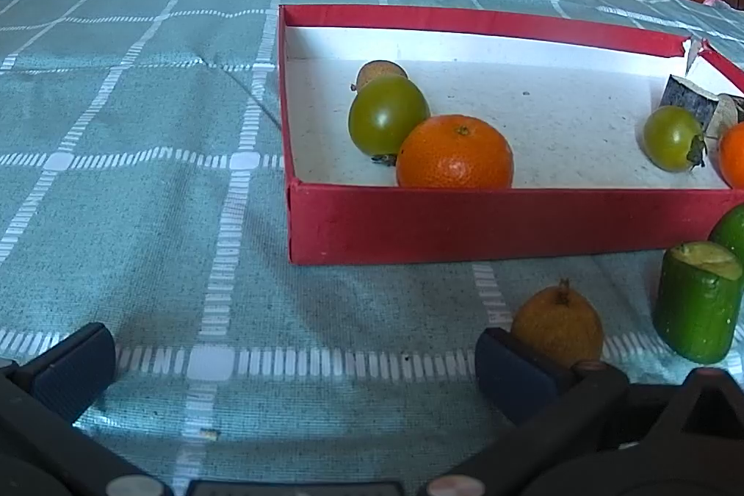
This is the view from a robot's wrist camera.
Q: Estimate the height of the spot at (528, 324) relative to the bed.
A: roughly 0.7 in
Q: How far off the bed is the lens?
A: roughly 5.1 in
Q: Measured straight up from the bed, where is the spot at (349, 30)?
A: roughly 0.7 in
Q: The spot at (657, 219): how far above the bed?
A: roughly 0.8 in
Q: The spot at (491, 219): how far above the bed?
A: roughly 0.9 in
